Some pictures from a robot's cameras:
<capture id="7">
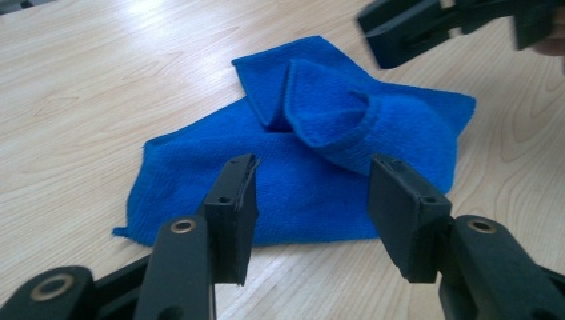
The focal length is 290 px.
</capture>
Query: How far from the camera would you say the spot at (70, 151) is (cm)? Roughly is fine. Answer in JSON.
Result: {"result_cm": 20}
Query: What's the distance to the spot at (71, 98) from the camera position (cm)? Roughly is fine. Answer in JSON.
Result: {"result_cm": 23}
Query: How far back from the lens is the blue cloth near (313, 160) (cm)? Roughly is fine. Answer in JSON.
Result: {"result_cm": 19}
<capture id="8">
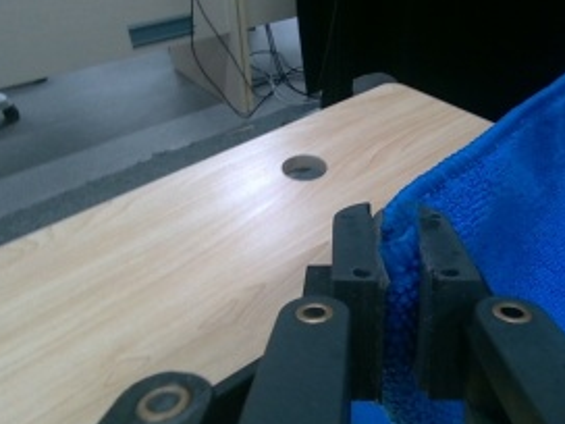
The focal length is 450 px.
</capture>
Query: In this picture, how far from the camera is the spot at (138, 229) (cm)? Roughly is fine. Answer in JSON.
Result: {"result_cm": 43}
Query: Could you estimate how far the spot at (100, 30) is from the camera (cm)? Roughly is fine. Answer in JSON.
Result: {"result_cm": 136}
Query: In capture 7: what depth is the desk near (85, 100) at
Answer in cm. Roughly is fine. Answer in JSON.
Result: {"result_cm": 23}
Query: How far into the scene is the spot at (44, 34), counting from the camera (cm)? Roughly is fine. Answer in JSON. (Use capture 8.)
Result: {"result_cm": 128}
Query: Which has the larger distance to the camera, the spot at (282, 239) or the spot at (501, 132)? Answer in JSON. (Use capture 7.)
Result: {"result": "spot at (501, 132)"}
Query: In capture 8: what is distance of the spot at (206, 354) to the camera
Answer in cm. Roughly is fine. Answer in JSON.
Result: {"result_cm": 32}
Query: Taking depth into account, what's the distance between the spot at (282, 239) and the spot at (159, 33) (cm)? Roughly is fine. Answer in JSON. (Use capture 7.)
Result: {"result_cm": 26}
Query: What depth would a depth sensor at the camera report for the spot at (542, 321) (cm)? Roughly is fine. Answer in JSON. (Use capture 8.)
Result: {"result_cm": 6}
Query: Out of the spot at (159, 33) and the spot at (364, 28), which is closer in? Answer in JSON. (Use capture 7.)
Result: {"result": "spot at (364, 28)"}
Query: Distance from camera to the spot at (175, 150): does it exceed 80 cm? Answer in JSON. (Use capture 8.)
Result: {"result": true}
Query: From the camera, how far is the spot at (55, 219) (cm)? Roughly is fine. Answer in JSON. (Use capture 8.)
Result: {"result_cm": 135}
